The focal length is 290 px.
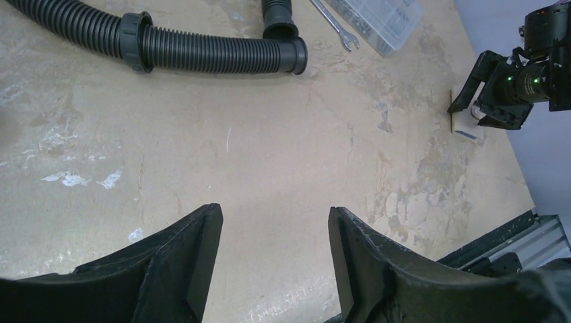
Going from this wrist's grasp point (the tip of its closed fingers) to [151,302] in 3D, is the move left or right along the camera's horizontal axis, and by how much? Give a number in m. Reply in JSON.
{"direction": "left", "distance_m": 0.027}

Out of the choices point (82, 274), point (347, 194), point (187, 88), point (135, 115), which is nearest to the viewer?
point (82, 274)

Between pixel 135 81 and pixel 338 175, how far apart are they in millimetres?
309

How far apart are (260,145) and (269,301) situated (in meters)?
0.206

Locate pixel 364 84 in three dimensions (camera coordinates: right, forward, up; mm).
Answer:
(133, 517, 143)

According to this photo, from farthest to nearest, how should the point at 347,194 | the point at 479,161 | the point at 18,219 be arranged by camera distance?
the point at 479,161, the point at 347,194, the point at 18,219

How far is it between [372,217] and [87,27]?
0.445m

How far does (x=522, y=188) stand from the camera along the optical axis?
0.640 meters

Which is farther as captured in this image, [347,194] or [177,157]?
[347,194]

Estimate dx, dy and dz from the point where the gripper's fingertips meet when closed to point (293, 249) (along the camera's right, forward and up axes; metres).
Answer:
(0.012, 0.245, -0.092)

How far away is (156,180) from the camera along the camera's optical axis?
13.55 inches

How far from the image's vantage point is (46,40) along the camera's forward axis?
1.086ft

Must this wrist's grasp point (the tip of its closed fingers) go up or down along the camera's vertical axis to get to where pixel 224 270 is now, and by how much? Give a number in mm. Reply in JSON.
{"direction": "down", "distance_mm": 106}

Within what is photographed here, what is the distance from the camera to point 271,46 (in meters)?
0.398

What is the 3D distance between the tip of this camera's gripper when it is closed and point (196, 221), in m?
0.046

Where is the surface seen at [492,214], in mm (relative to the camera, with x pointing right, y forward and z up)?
(408, 577, -103)

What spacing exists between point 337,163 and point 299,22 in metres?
0.249

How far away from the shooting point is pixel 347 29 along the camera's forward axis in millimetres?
529

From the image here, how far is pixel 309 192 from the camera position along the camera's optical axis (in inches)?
16.63

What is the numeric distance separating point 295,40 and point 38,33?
312mm

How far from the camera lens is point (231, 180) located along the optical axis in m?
0.381

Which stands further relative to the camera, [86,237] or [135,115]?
[135,115]

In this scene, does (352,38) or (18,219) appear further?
(352,38)

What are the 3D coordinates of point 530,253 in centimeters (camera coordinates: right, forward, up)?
(50.3, 59.7, -18.6)

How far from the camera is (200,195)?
0.361 m

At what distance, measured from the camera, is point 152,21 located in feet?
1.283

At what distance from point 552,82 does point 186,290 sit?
1.624 ft
